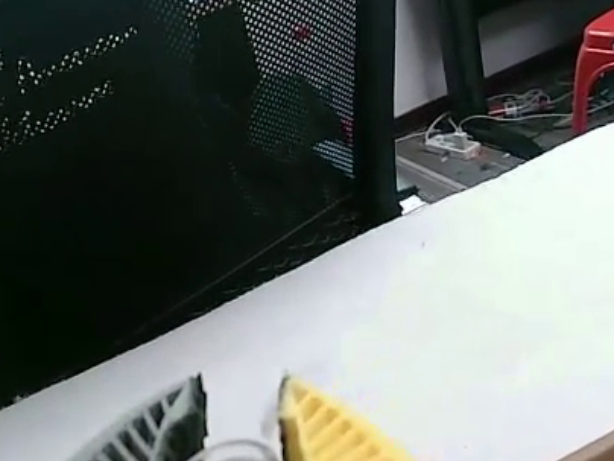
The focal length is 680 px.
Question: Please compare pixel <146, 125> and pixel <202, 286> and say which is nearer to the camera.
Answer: pixel <146, 125>

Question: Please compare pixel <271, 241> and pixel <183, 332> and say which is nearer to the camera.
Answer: pixel <183, 332>

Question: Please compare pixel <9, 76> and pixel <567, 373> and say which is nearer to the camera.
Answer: pixel <567, 373>

